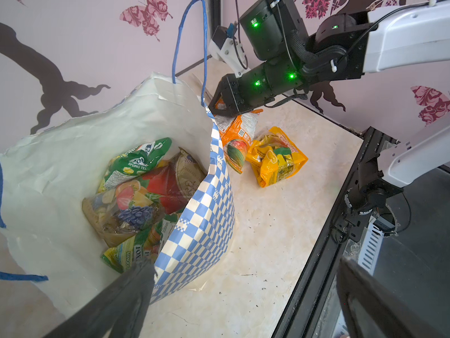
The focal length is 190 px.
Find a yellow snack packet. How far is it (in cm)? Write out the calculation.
Position in the image: (274, 156)
Opposite edges: (259, 138), (288, 177)
Span in pixels = sqrt((288 - 259)^2 + (177 - 138)^2) = 49 px
Real span ≈ 13.0 cm
Depth = focal length * real span / span in pixels = 190 * 13.0 / 49 = 50.4 cm
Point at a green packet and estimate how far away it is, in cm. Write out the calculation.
Position in the image: (137, 161)
Opposite edges: (127, 151), (138, 176)
Span in pixels = sqrt((138 - 127)^2 + (176 - 151)^2) = 27 px
Real span ≈ 5.3 cm
Depth = focal length * real span / span in pixels = 190 * 5.3 / 27 = 37.3 cm
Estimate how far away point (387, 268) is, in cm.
43.8
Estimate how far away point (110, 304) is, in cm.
6.7
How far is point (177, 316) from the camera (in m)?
0.36
